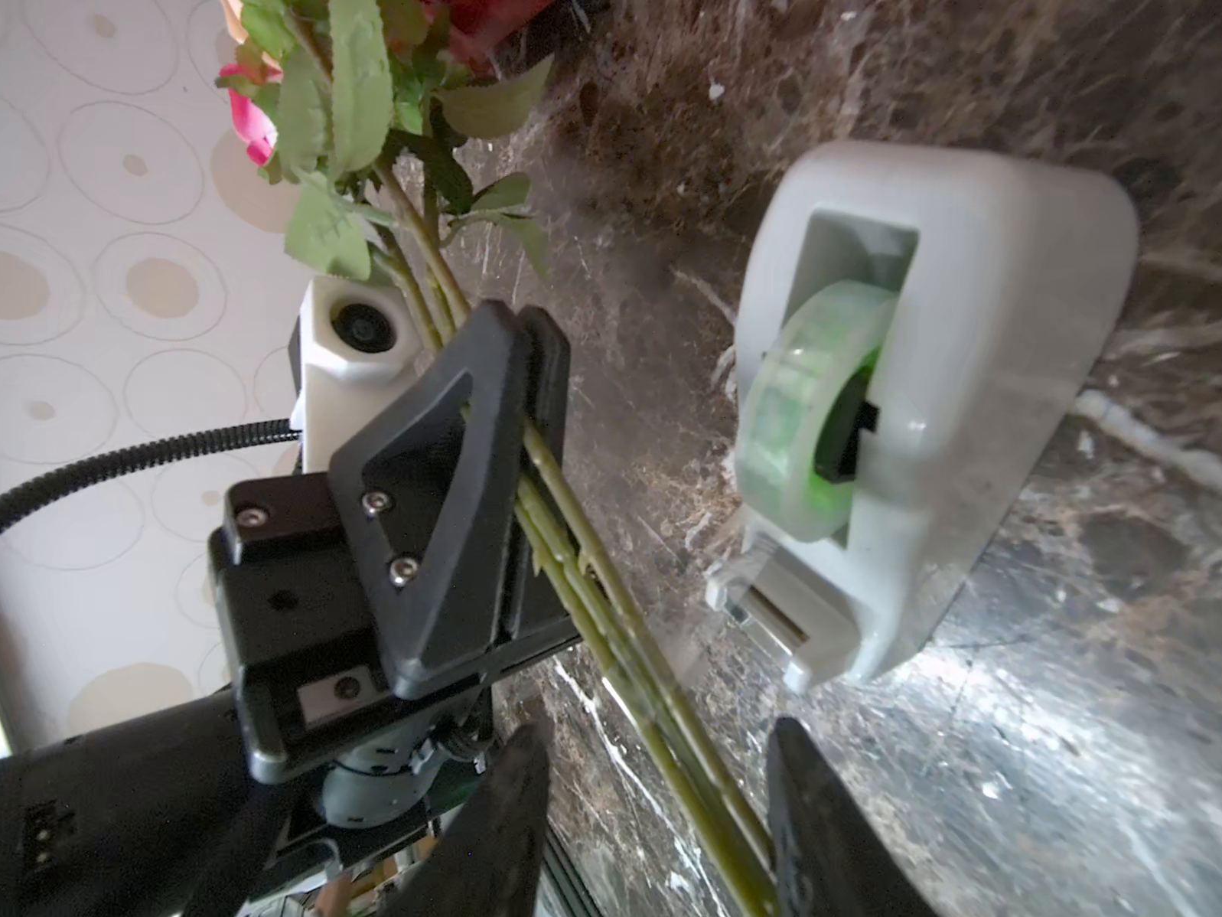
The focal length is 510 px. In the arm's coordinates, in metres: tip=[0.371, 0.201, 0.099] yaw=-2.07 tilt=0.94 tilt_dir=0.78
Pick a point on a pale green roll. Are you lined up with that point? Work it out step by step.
Pale green roll: pixel (834, 333)
Where the gripper would land if lowered vertically: (682, 736)
Error right in the image ≈ 0.007 m
Error up in the image ≈ 0.071 m
Image right, in the arm's axes = (cos(yaw), sin(yaw)) = (cos(-2.07), sin(-2.07)) = (-0.479, -0.878)
Image up, in the arm's axes = (-sin(yaw), cos(yaw)) = (0.878, -0.479)
Move = error right × image right + error up × image up = 0.007 × (-0.479, -0.878) + 0.071 × (0.878, -0.479) = (0.059, -0.040) m
Goal = tip + move = (0.371, 0.201) + (0.059, -0.040) = (0.430, 0.161) m
Distance to move = √(0.059² + (-0.040)²) = 0.071 m
Lined up (within 0.02 m)? 0.071 ≥ 0.02, so no
